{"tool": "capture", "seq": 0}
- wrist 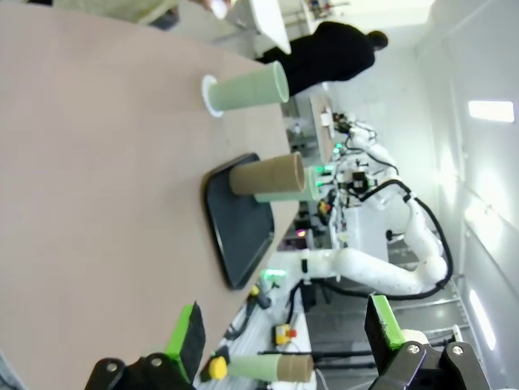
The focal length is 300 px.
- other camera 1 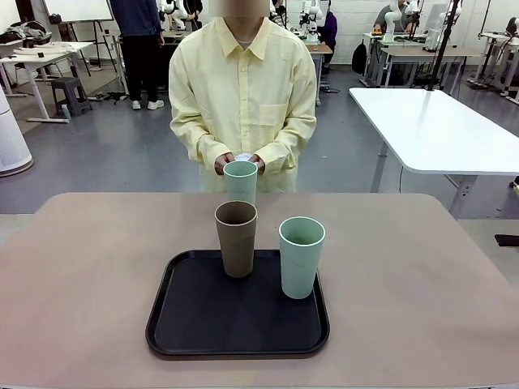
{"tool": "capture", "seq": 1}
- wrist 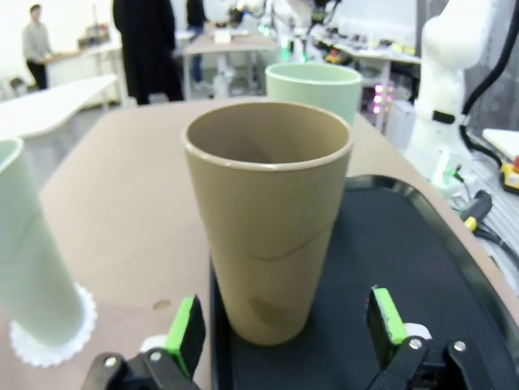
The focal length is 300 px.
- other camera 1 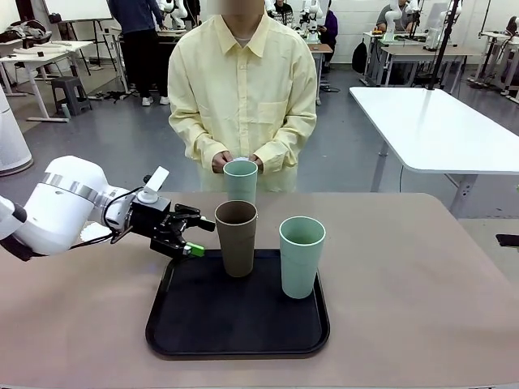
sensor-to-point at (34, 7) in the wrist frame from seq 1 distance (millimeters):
2385
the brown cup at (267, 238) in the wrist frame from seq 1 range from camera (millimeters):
138
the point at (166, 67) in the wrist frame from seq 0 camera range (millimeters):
499
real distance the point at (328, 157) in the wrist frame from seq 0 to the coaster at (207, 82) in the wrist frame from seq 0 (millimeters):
2078
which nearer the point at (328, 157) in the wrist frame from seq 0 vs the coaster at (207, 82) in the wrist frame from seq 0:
coaster at (207, 82) in the wrist frame from seq 0
